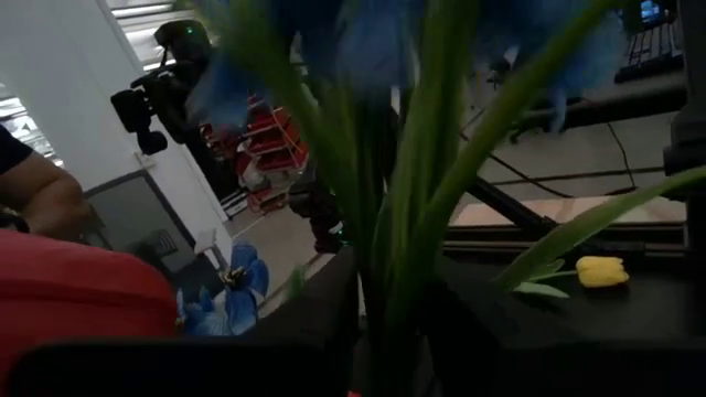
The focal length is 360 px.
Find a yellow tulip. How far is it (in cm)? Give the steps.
Position in the image: (601, 270)
Edges: (602, 257), (602, 286)
Apparent size = 286 - 257 = 29 px
Real size ≈ 3.2 cm
Depth = focal length × real size / apparent size = 360 × 3.2 / 29 = 39.7 cm
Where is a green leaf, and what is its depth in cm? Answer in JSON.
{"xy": [531, 290], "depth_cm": 42.1}
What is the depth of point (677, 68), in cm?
75.2
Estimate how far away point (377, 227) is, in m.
0.089
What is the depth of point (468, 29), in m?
0.075
